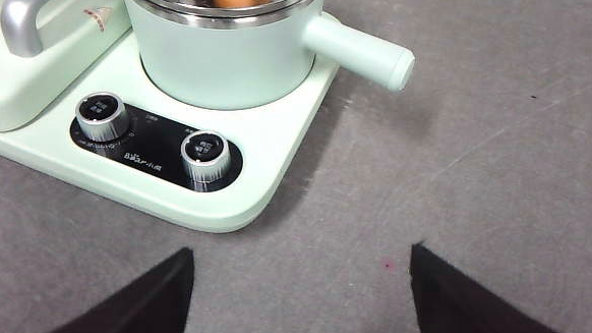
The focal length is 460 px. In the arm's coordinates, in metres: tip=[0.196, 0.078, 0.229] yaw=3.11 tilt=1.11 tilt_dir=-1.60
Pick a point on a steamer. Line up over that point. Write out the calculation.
Steamer: pixel (225, 40)
Spot straight below the gripper: below the picture
Offset right in the picture ≈ -0.051 m
Offset up in the picture ≈ 0.203 m
Picture right, in the arm's axes = (cos(yaw), sin(yaw)) = (cos(3.11), sin(3.11)) = (-1.000, 0.032)
Picture up, in the arm's axes = (-sin(yaw), cos(yaw)) = (-0.032, -1.000)
Move = offset right × picture right + offset up × picture up = -0.051 × (-1.000, 0.032) + 0.203 × (-0.032, -1.000) = (0.045, -0.205) m
Goal = tip + move = (0.196, 0.078) + (0.045, -0.205) = (0.241, -0.127) m
Length of the move = √(0.045² + (-0.205)²) = 0.210 m
Lined up before moving (within 0.02 m)? 0.210 ≥ 0.02, so no
